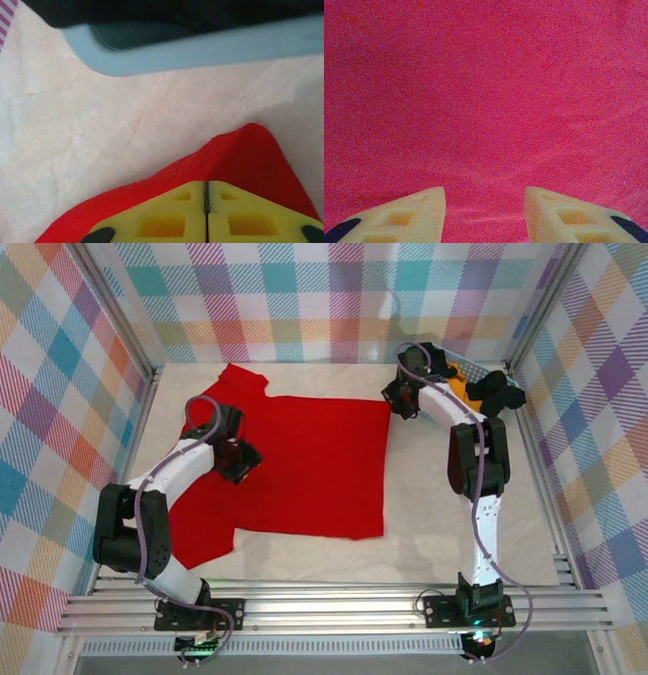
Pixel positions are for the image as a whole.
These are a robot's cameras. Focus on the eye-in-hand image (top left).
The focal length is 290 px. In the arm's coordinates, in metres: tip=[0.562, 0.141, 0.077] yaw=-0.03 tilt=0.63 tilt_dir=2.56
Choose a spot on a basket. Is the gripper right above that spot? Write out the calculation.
Basket: pixel (263, 43)
Where the gripper would land: (258, 152)
Offset right in the picture: about 0.026 m
Offset up in the picture: about 0.049 m
Picture right, in the arm's axes = (cos(yaw), sin(yaw)) = (cos(-0.03), sin(-0.03)) = (1.000, -0.030)
Picture up, in the arm's axes = (-sin(yaw), cos(yaw)) = (0.030, 1.000)
Move = offset right * picture right + offset up * picture up = 0.026 * (1.000, -0.030) + 0.049 * (0.030, 1.000) = (0.027, 0.048) m
Target = tip + move = (0.562, 0.141) + (0.027, 0.048) = (0.589, 0.189) m
Distance to move = sqrt(0.027^2 + 0.048^2) = 0.055 m
Lined up (within 0.02 m)? 0.055 >= 0.02, so no
